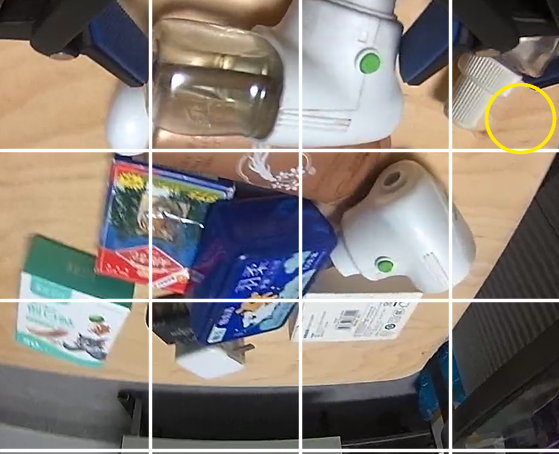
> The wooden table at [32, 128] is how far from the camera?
0.194 m
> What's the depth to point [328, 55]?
0.123 m
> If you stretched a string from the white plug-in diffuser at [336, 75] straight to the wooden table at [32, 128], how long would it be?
0.156 m
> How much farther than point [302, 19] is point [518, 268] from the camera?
0.330 m
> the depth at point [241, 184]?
0.215 m
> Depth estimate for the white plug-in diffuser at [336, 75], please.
0.125 m
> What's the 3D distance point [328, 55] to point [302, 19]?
0.014 m
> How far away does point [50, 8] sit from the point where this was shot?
0.068 m
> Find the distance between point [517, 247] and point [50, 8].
0.499 m
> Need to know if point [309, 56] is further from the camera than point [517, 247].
no
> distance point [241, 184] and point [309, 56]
0.099 m
